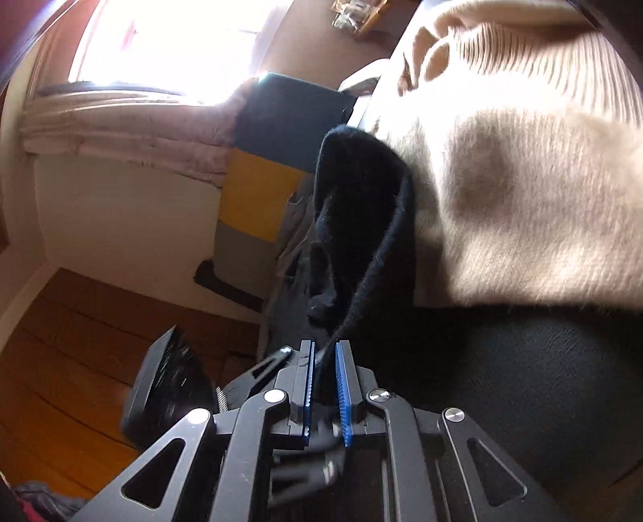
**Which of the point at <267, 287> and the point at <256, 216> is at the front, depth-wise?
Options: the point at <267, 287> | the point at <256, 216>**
the point at <256, 216>

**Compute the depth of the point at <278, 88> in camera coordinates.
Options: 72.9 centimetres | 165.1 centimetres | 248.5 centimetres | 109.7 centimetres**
72.9 centimetres

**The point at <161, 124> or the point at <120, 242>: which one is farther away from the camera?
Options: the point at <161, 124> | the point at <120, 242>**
the point at <120, 242>

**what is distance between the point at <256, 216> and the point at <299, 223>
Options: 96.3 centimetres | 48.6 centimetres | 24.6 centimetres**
24.6 centimetres

